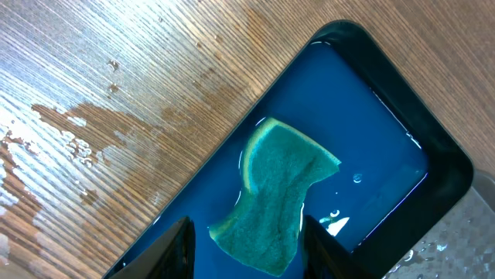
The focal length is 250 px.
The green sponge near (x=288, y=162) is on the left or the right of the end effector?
right
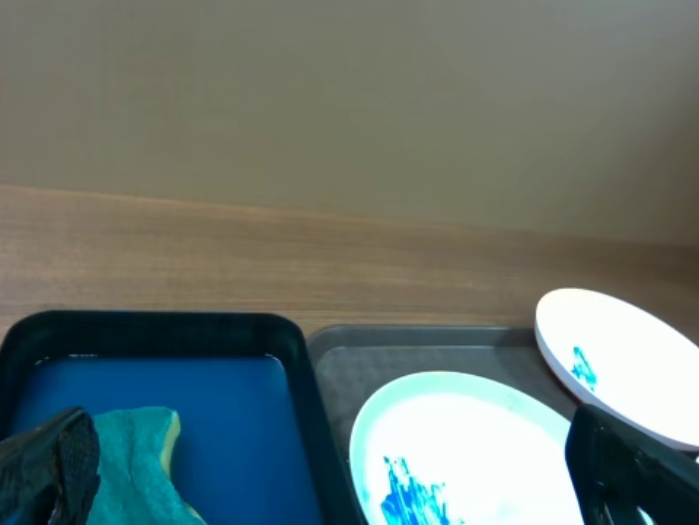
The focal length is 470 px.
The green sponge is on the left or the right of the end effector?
left
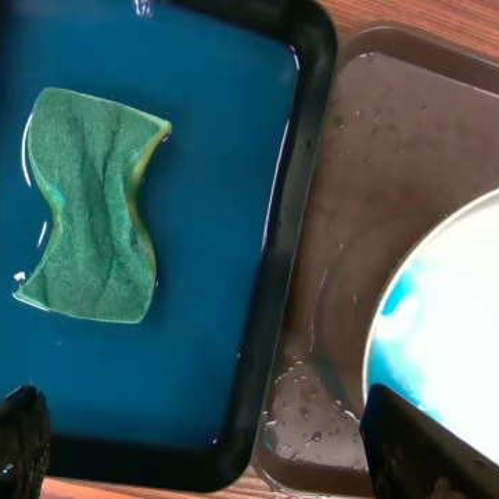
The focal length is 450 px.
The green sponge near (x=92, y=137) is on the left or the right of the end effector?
left
